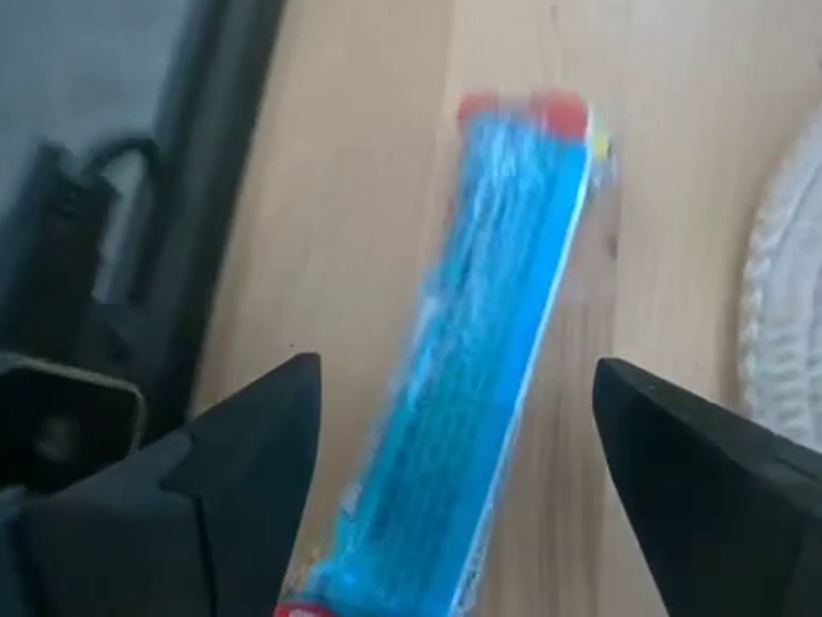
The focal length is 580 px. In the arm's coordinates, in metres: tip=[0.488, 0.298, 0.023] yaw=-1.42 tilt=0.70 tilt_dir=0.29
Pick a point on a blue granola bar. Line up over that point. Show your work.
Blue granola bar: pixel (488, 333)
Where the gripper would land: (461, 395)
Offset right in the picture ≈ 0.006 m
Offset up in the picture ≈ 0.010 m
Picture right, in the arm's axes = (cos(yaw), sin(yaw)) = (cos(-1.42), sin(-1.42)) = (0.150, -0.989)
Picture up, in the arm's axes = (-sin(yaw), cos(yaw)) = (0.989, 0.150)
Move = offset right · picture right + offset up · picture up = 0.006 · (0.150, -0.989) + 0.010 · (0.989, 0.150) = (0.011, -0.004) m
Target = tip + move = (0.488, 0.298) + (0.011, -0.004) = (0.499, 0.294) m
Length of the move = √(0.011² + (-0.004)²) = 0.012 m
Lined up before the move (within 0.02 m)? 0.012 < 0.02, so yes
